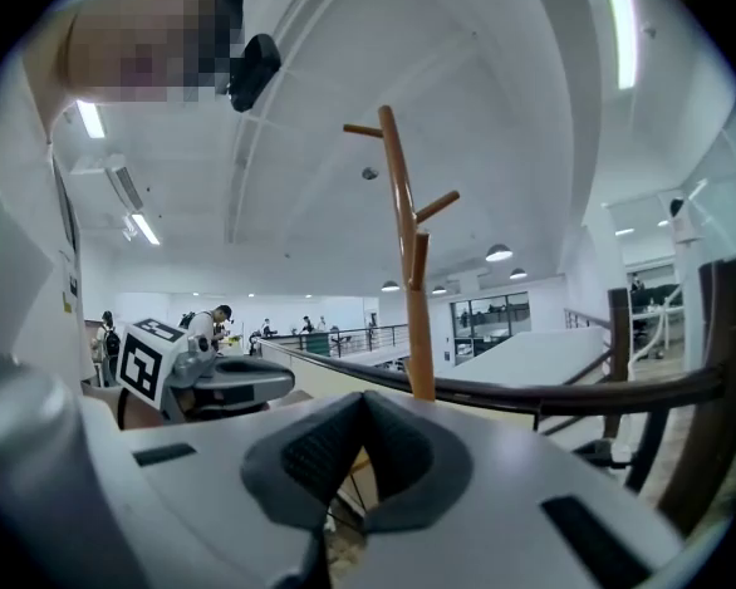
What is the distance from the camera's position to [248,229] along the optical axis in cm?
384.8

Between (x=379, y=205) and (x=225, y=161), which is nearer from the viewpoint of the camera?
(x=225, y=161)

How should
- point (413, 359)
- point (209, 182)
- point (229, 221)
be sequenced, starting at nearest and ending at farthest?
point (413, 359) → point (209, 182) → point (229, 221)

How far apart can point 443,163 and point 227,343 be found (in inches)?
162.77

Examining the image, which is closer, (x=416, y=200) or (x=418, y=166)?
(x=418, y=166)

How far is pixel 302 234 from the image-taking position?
4381 millimetres

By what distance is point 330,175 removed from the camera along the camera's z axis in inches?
108.53

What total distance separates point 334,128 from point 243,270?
13.245ft

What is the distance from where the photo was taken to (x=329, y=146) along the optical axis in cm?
223.5

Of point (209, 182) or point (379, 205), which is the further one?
point (379, 205)

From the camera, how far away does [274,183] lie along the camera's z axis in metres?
2.78

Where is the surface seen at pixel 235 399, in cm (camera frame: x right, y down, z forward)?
(-13.6, 10.8, 15.5)

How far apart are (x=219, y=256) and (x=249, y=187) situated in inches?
94.30

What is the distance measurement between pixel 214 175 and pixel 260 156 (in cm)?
78.2

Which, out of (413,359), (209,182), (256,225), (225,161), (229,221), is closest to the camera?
(413,359)

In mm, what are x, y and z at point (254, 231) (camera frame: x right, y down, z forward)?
(-2697, -1503, 3994)

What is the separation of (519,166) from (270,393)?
405.8 centimetres

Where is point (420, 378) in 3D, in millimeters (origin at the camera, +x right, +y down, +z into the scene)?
(74, 119, 250)

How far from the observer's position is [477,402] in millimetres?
467

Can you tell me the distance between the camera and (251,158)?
1947 mm

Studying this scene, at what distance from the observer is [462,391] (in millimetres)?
545

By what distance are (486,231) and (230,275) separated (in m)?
6.68

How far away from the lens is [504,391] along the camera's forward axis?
0.46m
